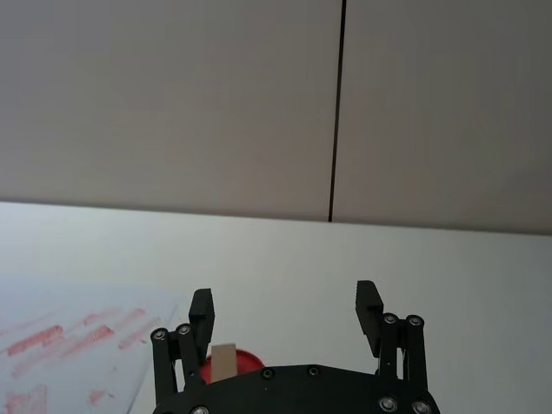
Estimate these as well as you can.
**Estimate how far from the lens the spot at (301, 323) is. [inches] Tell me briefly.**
The camera is 12.5in from the spot at (301, 323).

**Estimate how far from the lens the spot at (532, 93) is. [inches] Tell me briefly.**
The camera is 12.6in from the spot at (532, 93).

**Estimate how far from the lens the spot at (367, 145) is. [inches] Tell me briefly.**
The camera is 14.9in from the spot at (367, 145).

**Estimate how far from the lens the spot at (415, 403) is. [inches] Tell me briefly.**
The camera is 3.9in from the spot at (415, 403).

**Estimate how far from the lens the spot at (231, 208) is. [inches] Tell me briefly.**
The camera is 18.0in from the spot at (231, 208).

